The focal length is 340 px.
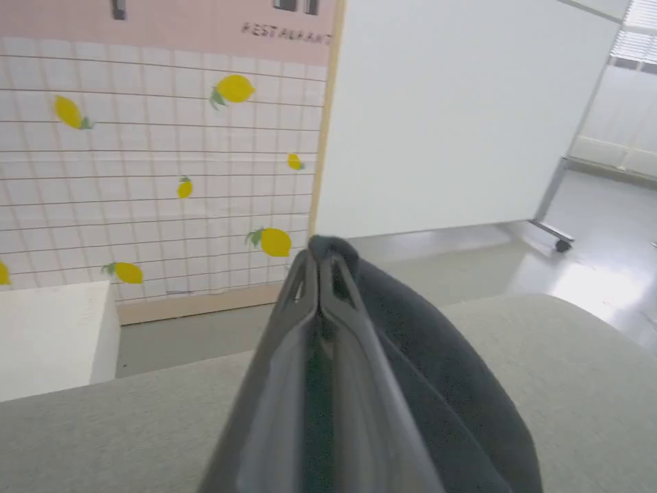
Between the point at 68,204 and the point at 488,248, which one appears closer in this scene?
the point at 68,204

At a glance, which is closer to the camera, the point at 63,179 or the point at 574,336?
the point at 574,336

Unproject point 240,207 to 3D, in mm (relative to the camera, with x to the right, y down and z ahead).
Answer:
(-203, -89, 760)

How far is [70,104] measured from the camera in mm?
527

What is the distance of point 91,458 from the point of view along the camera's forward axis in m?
0.237

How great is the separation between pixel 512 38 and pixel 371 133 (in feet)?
1.782

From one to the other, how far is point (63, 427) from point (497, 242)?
162.4 centimetres

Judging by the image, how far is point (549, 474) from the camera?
282 mm

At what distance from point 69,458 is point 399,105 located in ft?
3.433

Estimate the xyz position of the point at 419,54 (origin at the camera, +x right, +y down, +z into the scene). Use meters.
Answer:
(0.256, -0.544, 0.951)

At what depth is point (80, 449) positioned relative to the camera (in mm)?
241

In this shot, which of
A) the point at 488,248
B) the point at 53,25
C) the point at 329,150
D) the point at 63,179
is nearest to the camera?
the point at 53,25

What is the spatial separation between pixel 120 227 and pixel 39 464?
1.764 ft

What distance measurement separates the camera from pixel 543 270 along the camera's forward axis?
1402 mm

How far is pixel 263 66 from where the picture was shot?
0.624 meters

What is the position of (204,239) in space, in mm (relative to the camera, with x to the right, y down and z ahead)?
(-290, -15, 767)

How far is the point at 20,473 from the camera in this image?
0.715ft

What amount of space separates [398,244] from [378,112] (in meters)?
0.580

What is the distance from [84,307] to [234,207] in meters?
0.364

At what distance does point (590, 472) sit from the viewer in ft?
0.948

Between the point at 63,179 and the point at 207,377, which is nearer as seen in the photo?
the point at 207,377

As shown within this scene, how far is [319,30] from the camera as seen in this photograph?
634 millimetres

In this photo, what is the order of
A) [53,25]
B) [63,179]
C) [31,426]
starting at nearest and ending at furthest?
[31,426]
[53,25]
[63,179]
